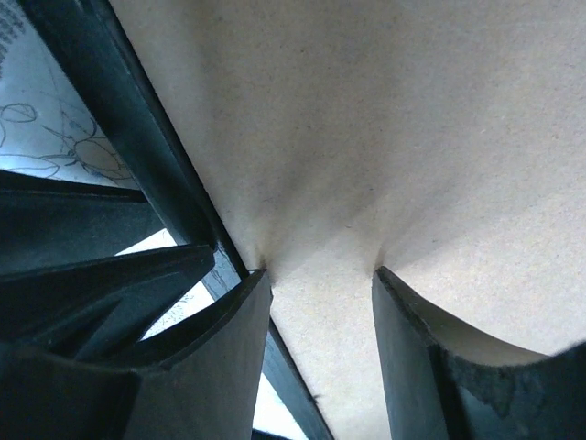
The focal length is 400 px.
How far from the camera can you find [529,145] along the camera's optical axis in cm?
10.8

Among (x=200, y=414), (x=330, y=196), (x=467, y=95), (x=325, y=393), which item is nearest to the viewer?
(x=200, y=414)

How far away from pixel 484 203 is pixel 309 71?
0.071 metres

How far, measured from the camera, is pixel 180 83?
0.324 ft

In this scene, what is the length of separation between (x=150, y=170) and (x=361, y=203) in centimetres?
6.3

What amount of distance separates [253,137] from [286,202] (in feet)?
0.081

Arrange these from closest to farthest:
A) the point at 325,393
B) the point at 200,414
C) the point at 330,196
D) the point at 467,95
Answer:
the point at 200,414, the point at 467,95, the point at 330,196, the point at 325,393

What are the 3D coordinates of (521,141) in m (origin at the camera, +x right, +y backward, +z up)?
(0.064, -0.107, 0.022)

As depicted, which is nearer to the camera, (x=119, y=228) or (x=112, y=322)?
(x=112, y=322)

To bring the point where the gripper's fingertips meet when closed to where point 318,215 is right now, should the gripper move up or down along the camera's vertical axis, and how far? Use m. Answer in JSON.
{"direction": "up", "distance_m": 0.021}

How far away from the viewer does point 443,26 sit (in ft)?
0.285

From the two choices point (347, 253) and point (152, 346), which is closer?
point (152, 346)

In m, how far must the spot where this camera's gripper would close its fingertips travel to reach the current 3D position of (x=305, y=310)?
0.024

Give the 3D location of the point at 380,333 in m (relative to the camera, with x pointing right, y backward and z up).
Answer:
(0.028, -0.126, -0.037)

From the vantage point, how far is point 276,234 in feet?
0.441

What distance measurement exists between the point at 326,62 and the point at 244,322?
0.224 ft

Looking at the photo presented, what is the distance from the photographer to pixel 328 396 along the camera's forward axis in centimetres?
22.5

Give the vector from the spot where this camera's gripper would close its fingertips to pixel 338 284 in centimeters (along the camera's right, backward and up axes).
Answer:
(0.8, -0.4, -0.5)

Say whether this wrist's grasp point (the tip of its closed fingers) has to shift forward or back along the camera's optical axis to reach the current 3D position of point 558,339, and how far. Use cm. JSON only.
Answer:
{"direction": "forward", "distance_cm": 3.1}

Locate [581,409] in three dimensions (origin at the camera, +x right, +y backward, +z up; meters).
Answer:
(0.025, -0.032, -0.016)

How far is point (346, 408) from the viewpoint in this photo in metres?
0.237

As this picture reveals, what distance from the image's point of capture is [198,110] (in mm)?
104

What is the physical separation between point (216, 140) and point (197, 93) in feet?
0.045

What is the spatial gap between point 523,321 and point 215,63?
164 millimetres

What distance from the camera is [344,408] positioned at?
0.778ft

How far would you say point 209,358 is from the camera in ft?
0.246
